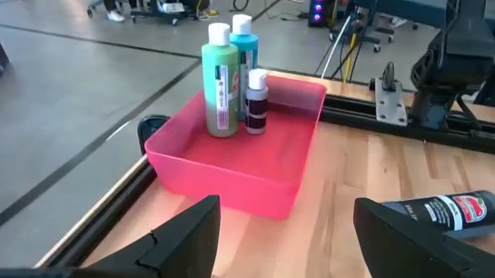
> If this photo were flipped top-to-bottom, on which side would the paint bottle at 471,213 appear, right or left?
right
> Suppose a detector swapped the horizontal pixel positions of the paint bottle at 471,213 and the cap at 219,28, with x growing rightward. Would the x-value it gives the cap at 219,28 be too large or too small?
too large
